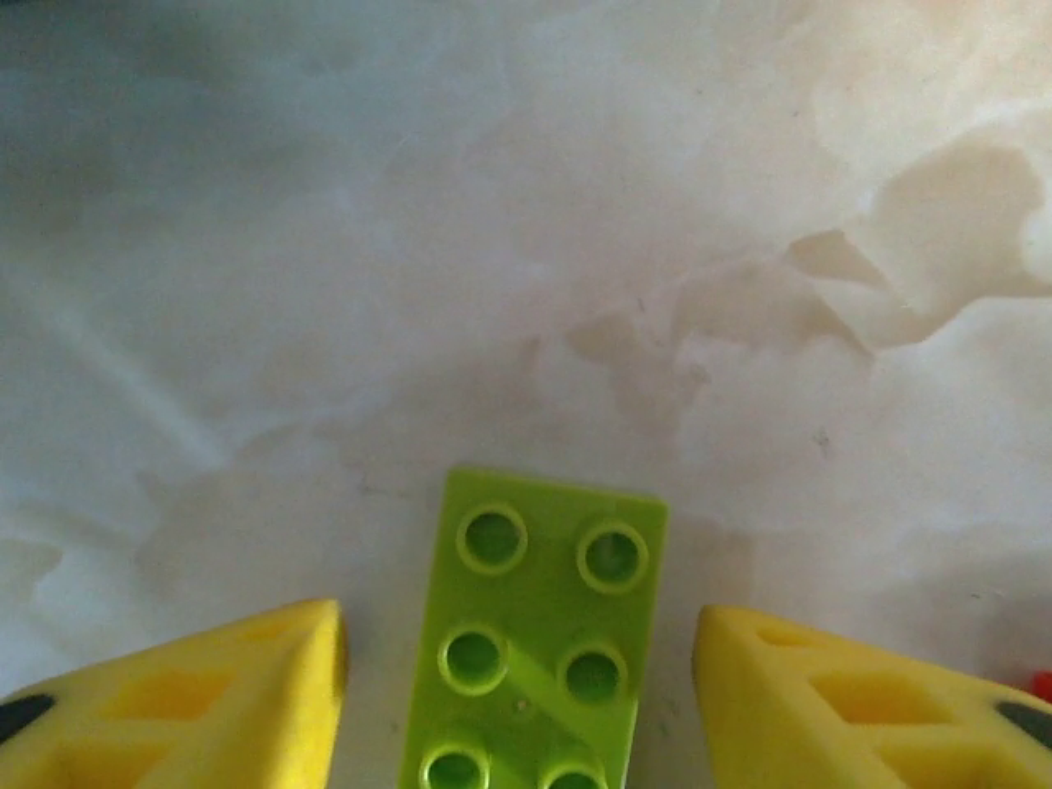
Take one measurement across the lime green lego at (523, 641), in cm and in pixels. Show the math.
Physical size ≈ 3.0 cm
Endpoints: (424, 626), (645, 661)
Size in the image = √((645 − 424)² + (661 − 626)²) = 224 px
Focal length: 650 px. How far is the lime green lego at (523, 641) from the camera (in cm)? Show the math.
Depth = focal length × physical size / size in the image = 650 × 3.0 / 224 = 8.7 cm
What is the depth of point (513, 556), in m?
0.085
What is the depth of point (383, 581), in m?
0.099
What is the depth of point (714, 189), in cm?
9.9
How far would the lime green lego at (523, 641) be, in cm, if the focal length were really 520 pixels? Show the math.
Depth = focal length × physical size / size in the image = 520 × 3.0 / 224 = 7.0 cm
